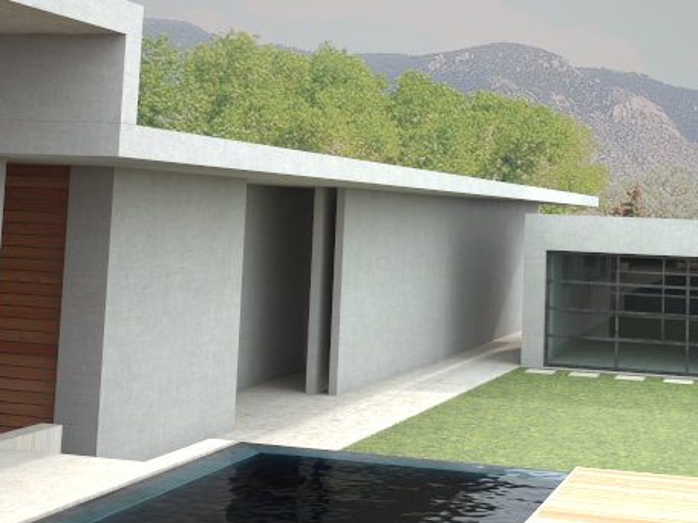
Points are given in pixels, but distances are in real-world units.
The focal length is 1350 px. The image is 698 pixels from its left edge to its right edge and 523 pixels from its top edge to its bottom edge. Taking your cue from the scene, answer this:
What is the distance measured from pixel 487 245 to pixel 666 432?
11.6 meters

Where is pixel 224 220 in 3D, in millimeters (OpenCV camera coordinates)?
(-1434, -477, 15764)

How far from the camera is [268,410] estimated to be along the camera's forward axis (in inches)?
716

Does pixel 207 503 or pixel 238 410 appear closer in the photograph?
pixel 207 503

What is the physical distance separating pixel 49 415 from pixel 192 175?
115 inches

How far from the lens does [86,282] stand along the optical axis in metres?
13.3

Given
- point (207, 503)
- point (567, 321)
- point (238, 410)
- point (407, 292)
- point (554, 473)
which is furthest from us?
point (567, 321)

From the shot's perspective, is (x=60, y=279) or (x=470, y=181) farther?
(x=470, y=181)

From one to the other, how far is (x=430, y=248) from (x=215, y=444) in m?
13.1

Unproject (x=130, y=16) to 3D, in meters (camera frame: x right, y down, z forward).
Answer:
(-1.65, -1.85, 10.13)

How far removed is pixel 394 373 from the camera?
2273 cm

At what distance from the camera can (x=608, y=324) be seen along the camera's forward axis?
24.8 metres

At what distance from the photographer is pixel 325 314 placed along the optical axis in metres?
20.4

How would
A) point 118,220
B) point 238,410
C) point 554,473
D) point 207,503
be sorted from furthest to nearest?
point 238,410 > point 118,220 > point 554,473 > point 207,503

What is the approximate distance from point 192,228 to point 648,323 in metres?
12.0

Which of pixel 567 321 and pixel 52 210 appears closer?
pixel 52 210

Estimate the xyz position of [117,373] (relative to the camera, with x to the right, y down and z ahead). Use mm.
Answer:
(-2246, 1066, 13563)

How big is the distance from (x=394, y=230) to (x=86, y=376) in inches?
382

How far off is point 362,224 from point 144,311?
23.3 ft

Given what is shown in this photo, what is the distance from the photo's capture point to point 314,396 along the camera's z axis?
19.7 m

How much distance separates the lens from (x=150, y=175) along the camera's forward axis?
45.7 ft

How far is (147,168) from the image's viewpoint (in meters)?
13.6

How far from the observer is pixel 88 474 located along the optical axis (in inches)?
411
